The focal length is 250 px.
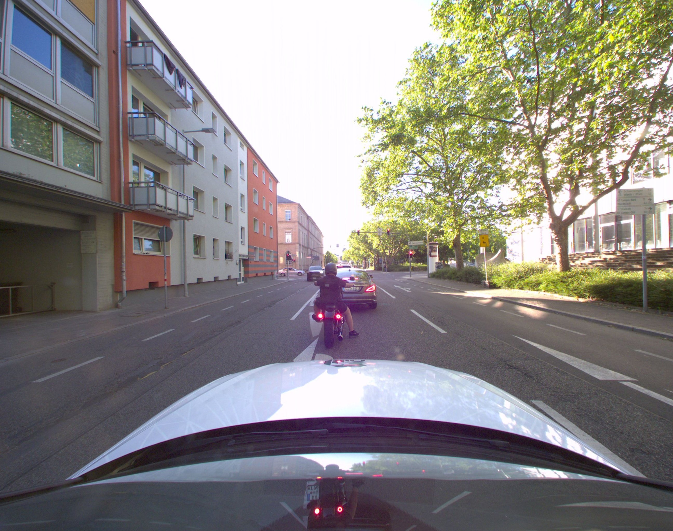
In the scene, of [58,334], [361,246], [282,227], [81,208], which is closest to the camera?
[58,334]

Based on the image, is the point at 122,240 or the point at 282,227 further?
the point at 282,227

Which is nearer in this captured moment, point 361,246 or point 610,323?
point 610,323

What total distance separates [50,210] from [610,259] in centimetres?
2721

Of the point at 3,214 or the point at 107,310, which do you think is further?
the point at 107,310

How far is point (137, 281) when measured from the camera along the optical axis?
1037cm

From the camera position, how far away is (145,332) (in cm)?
650

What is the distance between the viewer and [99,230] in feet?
29.4

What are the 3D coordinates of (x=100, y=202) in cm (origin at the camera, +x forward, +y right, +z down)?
(804, -767, -194)

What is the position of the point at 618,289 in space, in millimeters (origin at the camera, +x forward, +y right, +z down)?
(8129, 8935, 808)

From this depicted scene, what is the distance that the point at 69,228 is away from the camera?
8511 mm

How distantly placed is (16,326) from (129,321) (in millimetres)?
2364

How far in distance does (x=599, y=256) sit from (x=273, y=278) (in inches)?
1131

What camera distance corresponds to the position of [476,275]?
1667 cm

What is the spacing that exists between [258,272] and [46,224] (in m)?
17.0

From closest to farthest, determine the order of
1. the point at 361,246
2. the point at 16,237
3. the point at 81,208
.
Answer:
the point at 81,208
the point at 16,237
the point at 361,246

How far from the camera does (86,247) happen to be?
888cm

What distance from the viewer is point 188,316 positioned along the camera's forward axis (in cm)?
837

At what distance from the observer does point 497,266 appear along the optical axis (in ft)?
48.7

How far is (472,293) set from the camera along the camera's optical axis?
13314 millimetres

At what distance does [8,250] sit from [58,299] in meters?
2.54

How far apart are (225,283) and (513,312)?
1722 centimetres

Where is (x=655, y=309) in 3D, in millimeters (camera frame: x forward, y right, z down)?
(7119, 8879, 1265)
